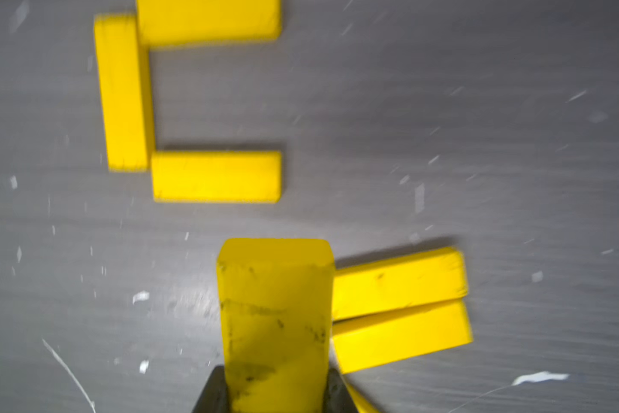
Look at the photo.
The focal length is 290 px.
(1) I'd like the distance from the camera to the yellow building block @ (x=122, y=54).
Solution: 0.184 m
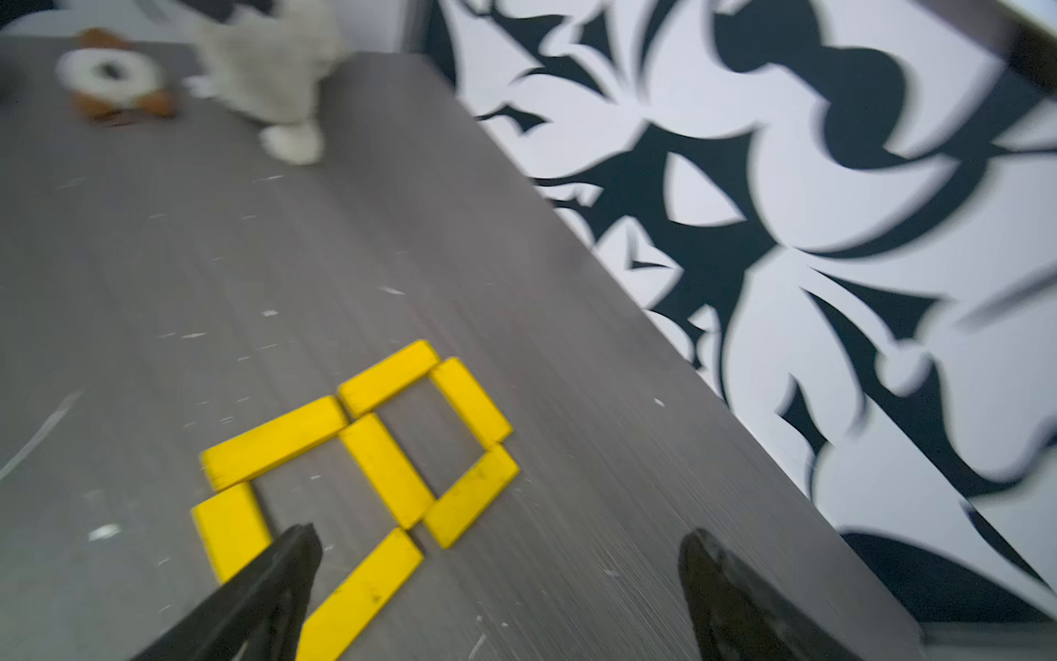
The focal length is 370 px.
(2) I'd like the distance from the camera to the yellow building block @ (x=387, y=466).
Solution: 0.295 m
